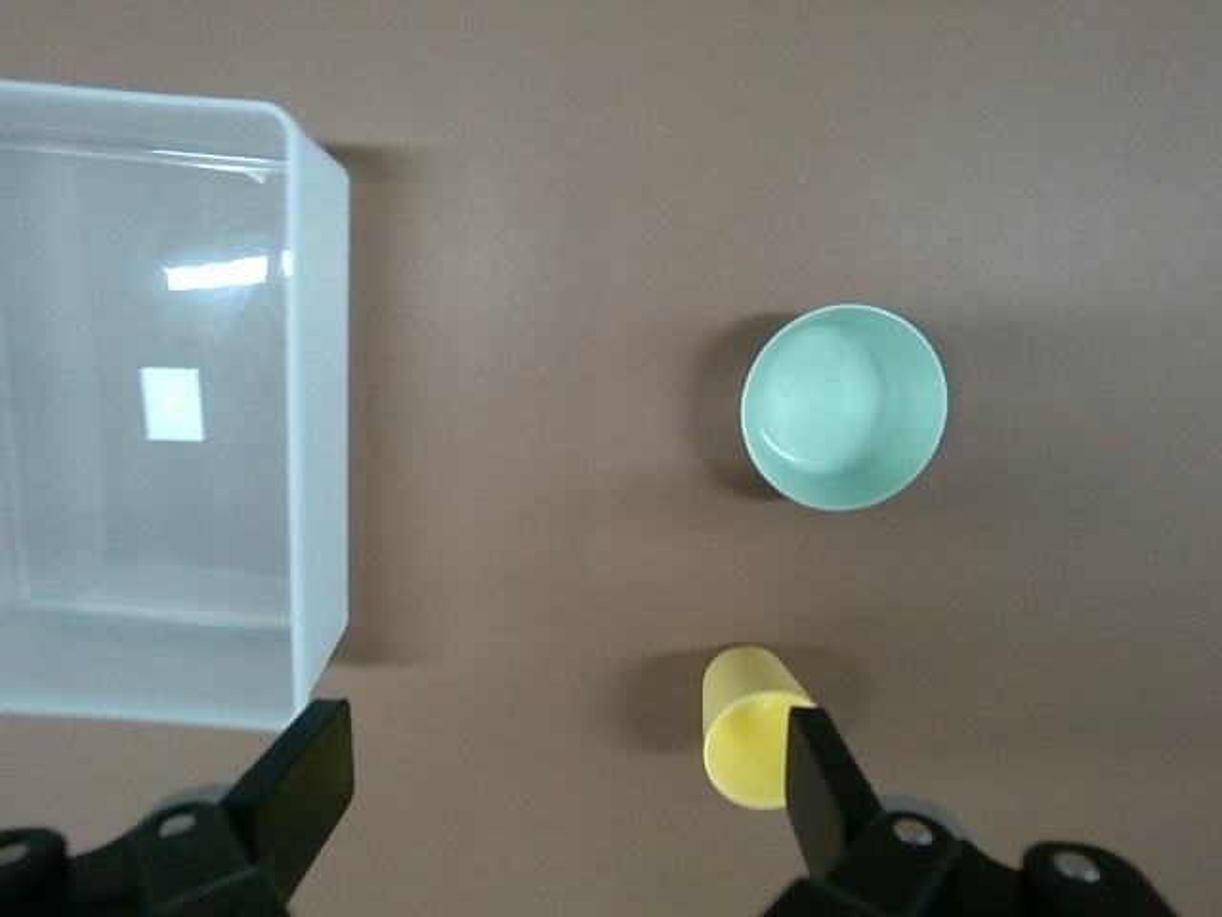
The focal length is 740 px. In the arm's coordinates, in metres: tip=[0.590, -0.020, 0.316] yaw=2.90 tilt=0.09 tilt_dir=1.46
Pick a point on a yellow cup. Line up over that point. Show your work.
Yellow cup: pixel (753, 692)
Where the gripper would land: (595, 475)
Offset right in the image: about 0.089 m
Offset up in the image: about -0.116 m
Image right, in the arm's axes = (cos(yaw), sin(yaw)) = (cos(2.90), sin(2.90)) = (-0.971, 0.239)
Image up, in the arm's axes = (-sin(yaw), cos(yaw)) = (-0.239, -0.971)
Move = offset right * image right + offset up * image up = 0.089 * (-0.971, 0.239) + (-0.116) * (-0.239, -0.971) = (-0.059, 0.134) m
Goal = tip + move = (0.590, -0.020) + (-0.059, 0.134) = (0.531, 0.114) m
Length of the move = sqrt((-0.059)^2 + 0.134^2) = 0.146 m
Already lined up (within 0.02 m)? 0.146 >= 0.02, so no
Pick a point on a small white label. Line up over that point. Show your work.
Small white label: pixel (172, 390)
Where the gripper would land: (595, 475)
Offset right in the image: about -0.265 m
Offset up in the image: about 0.060 m
Image right, in the arm's axes = (cos(yaw), sin(yaw)) = (cos(2.90), sin(2.90)) = (-0.971, 0.239)
Image up, in the arm's axes = (-sin(yaw), cos(yaw)) = (-0.239, -0.971)
Move = offset right * image right + offset up * image up = -0.265 * (-0.971, 0.239) + 0.060 * (-0.239, -0.971) = (0.243, -0.122) m
Goal = tip + move = (0.590, -0.020) + (0.243, -0.122) = (0.833, -0.142) m
Length of the move = sqrt(0.243^2 + (-0.122)^2) = 0.272 m
Already lined up (within 0.02 m)? 0.272 >= 0.02, so no
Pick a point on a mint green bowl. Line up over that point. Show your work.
Mint green bowl: pixel (846, 390)
Where the gripper would land: (595, 475)
Offset right in the image: about 0.160 m
Offset up in the image: about 0.051 m
Image right, in the arm's axes = (cos(yaw), sin(yaw)) = (cos(2.90), sin(2.90)) = (-0.971, 0.239)
Image up, in the arm's axes = (-sin(yaw), cos(yaw)) = (-0.239, -0.971)
Move = offset right * image right + offset up * image up = 0.160 * (-0.971, 0.239) + 0.051 * (-0.239, -0.971) = (-0.168, -0.011) m
Goal = tip + move = (0.590, -0.020) + (-0.168, -0.011) = (0.422, -0.031) m
Length of the move = sqrt((-0.168)^2 + (-0.011)^2) = 0.168 m
Already lined up (within 0.02 m)? 0.168 >= 0.02, so no
